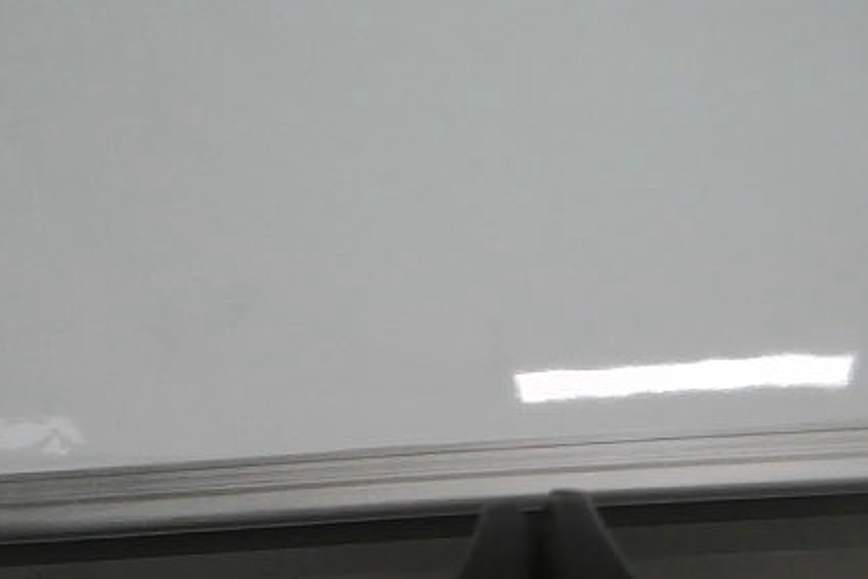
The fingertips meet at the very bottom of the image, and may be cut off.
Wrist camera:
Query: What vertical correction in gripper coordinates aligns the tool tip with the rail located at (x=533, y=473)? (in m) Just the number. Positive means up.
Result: -0.087
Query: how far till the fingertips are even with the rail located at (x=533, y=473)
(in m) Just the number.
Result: 0.169
